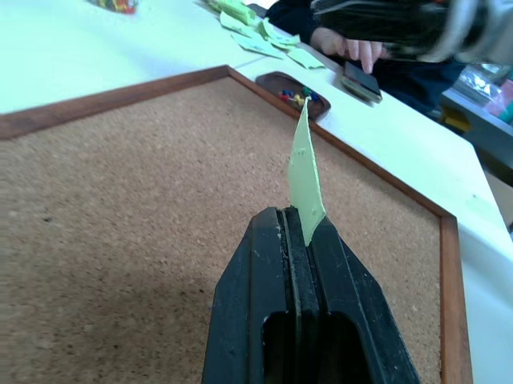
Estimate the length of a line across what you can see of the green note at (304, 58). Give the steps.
Actual size ≈ 5.9 cm
Opposite edges: (292, 50), (317, 67)
Size in the image = √((317 - 292)² + (67 - 50)²) = 30 px
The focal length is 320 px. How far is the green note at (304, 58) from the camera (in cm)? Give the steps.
Distance from the camera = focal length · actual size / size in the image = 320 · 5.9 / 30 = 62.9 cm
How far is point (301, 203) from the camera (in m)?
0.083
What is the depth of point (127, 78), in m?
0.288
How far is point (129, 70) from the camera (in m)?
0.300
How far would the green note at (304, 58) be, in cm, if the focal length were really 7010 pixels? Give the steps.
Distance from the camera = focal length · actual size / size in the image = 7010 · 5.9 / 30 = 1378.6 cm
